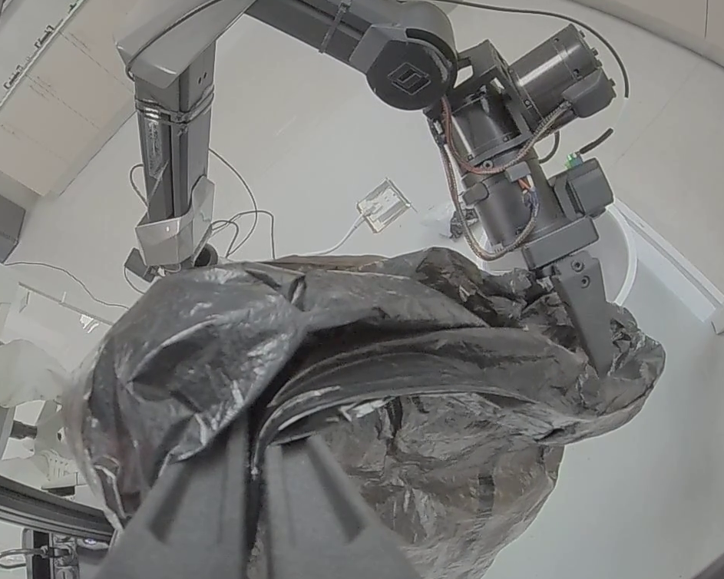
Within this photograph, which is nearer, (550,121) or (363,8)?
(363,8)

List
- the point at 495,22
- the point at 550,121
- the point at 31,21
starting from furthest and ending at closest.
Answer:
the point at 31,21, the point at 495,22, the point at 550,121

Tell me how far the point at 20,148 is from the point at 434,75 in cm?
313.6

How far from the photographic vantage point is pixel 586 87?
0.752 feet

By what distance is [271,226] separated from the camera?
123.1 centimetres

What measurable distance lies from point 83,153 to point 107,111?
40.8 centimetres

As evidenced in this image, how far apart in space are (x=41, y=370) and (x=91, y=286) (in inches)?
40.33

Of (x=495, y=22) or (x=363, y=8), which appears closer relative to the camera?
(x=363, y=8)

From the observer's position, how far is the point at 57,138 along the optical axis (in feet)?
6.925

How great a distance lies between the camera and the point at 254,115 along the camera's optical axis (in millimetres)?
1494

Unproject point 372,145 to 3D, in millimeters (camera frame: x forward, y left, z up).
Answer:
(1143, -44, 419)

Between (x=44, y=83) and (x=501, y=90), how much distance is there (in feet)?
9.374

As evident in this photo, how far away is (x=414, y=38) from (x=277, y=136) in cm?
128.4

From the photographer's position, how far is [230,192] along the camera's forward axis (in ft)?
4.562

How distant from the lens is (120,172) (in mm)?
2030

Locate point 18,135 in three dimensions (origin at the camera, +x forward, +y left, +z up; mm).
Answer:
(1936, 2367, 974)

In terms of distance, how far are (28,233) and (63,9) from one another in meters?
1.856

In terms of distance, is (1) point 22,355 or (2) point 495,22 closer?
(1) point 22,355

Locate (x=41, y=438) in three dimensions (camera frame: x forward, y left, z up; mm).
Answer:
(1100, 1052, -599)

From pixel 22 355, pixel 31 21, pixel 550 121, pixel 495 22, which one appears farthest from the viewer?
pixel 31 21

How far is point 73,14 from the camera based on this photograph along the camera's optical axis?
1.565 metres

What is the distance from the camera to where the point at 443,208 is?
2.921 feet

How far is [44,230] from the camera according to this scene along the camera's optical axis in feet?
7.640
